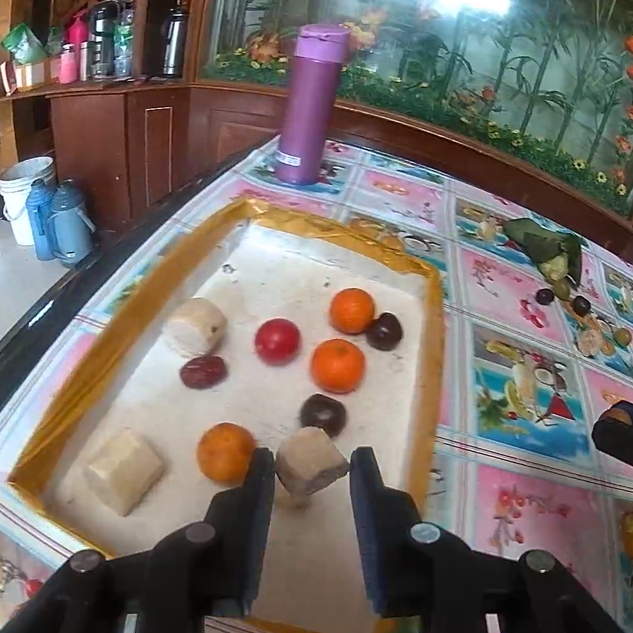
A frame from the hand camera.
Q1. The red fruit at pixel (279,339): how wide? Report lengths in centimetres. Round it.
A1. 3 centimetres

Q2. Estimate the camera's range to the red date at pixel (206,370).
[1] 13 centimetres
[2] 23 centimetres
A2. 2

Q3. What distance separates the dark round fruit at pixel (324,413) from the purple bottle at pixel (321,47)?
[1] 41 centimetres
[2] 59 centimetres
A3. 1

